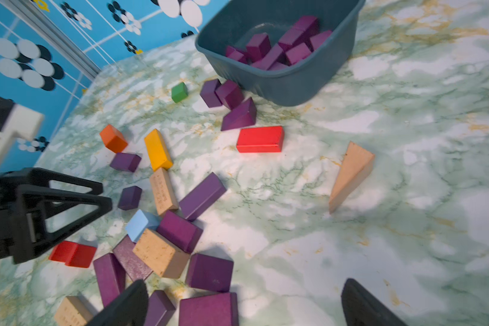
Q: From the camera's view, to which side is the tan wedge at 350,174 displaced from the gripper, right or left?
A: right
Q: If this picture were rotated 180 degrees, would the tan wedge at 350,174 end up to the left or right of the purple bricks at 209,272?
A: left
